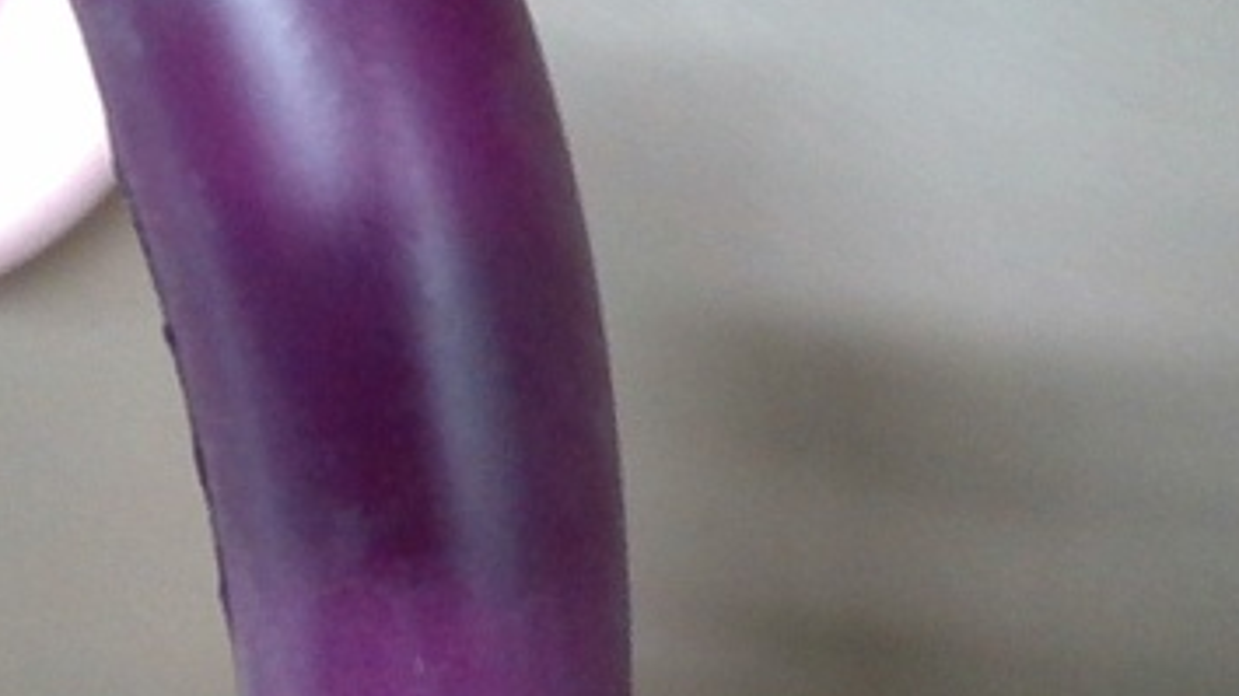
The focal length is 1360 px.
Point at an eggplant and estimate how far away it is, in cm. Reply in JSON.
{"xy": [323, 82], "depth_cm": 9.3}
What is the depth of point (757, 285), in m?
0.285
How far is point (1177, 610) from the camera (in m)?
0.278
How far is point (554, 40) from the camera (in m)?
0.286
